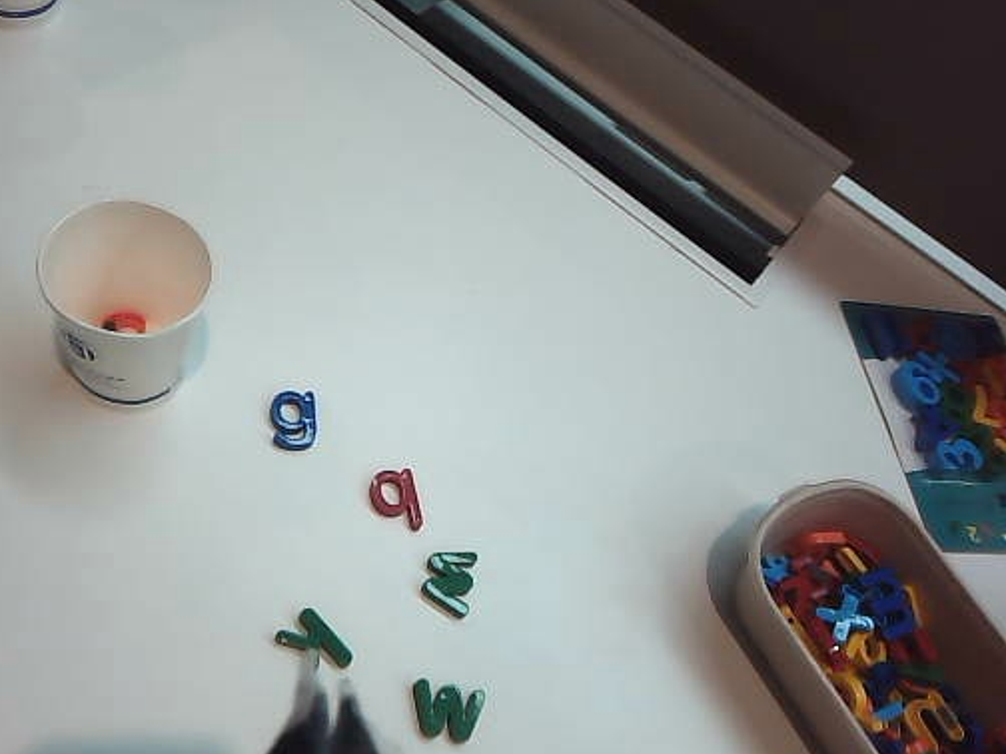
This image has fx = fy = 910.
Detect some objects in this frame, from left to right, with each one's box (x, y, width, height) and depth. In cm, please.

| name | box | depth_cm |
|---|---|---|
| white paper cup | [38, 199, 174, 206] | 42.5 |
| green letter | [413, 680, 74, 64] | 40.0 |
| green letter | [421, 553, 56, 65] | 43.3 |

